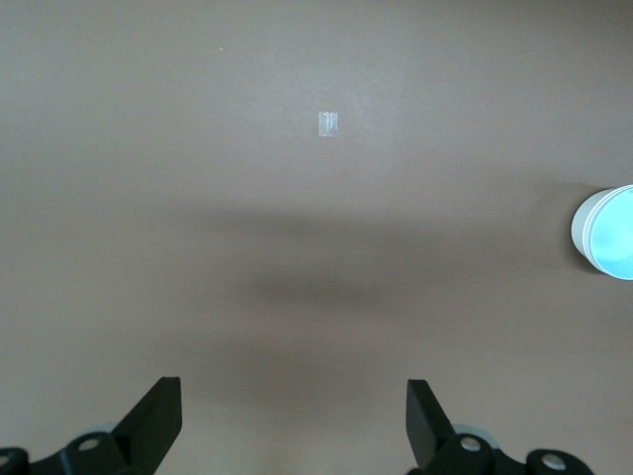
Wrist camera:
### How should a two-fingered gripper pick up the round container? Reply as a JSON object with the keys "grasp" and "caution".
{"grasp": "Open the fingers and close them on the rim, with one finger inside and one outside.", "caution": "Move so the whole container is in view first, and grip gently so it doesn't tip."}

### Of the two, point column 164, row 389 and point column 572, row 403, which is closest to the camera? Answer in a sentence.
I'd say point column 164, row 389.

### Of the table at pixel column 293, row 391 and point column 586, row 17, which has the smaller depth? Answer in a sentence.
Point column 586, row 17 is nearer.

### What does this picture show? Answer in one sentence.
A robot gripper's two black fingers reach in over a plain, greyish-beige surface that has a small piece of clear tape on it and a round white container with a light blue inside, partly cut off by the edge of the picture.

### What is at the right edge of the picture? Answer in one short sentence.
It is a round white cup or bowl with a light blue inside.

